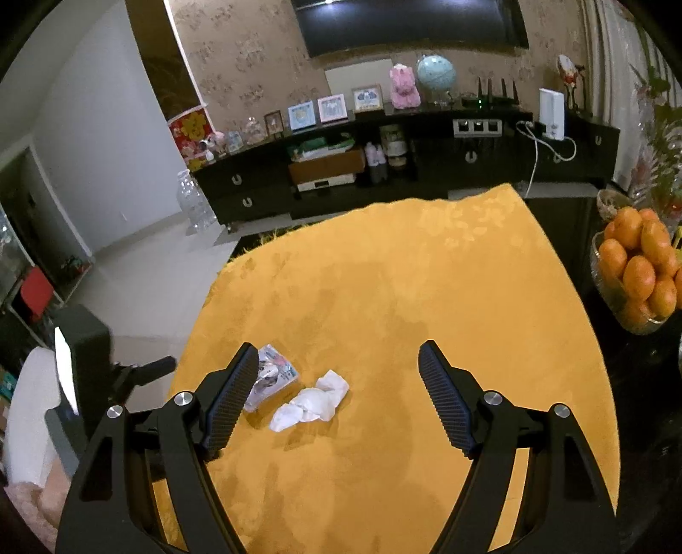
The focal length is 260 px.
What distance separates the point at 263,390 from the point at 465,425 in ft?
0.736

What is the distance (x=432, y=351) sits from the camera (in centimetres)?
10.1

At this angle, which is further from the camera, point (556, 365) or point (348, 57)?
point (348, 57)

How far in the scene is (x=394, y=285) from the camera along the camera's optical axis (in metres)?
0.336

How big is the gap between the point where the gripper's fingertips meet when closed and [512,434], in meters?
0.091

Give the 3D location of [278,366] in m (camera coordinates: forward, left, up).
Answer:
(0.264, 0.063, -0.092)

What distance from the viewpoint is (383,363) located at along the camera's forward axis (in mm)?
262

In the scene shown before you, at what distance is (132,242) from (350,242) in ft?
9.056

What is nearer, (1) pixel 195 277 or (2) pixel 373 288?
(2) pixel 373 288

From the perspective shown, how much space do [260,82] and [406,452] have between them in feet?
5.603

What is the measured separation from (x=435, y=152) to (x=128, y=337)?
5.729ft

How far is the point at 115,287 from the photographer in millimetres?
1538

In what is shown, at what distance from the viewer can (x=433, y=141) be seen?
3.039ft

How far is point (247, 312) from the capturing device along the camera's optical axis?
366mm

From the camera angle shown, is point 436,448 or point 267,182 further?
point 267,182

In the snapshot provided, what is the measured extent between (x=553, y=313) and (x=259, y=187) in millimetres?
1275

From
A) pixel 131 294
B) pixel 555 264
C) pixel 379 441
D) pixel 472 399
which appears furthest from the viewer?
pixel 131 294

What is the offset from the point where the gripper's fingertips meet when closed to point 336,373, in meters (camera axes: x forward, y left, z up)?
(0.139, 0.003, -0.062)

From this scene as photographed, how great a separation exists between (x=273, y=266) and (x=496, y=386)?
0.361 metres

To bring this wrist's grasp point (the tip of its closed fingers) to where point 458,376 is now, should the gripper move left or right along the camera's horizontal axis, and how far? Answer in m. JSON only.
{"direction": "right", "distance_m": 0.042}

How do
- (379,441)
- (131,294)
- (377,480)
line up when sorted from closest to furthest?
(377,480), (379,441), (131,294)

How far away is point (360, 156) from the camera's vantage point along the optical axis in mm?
1123

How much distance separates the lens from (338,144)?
1126 millimetres

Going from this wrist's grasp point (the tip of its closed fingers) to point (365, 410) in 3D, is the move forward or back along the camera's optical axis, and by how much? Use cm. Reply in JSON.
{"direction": "forward", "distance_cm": 10.2}

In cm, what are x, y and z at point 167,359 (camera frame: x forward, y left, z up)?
(22.2, 17.8, -8.3)

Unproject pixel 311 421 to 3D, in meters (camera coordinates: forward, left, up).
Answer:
(0.233, 0.027, -0.140)

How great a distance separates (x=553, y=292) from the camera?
248mm
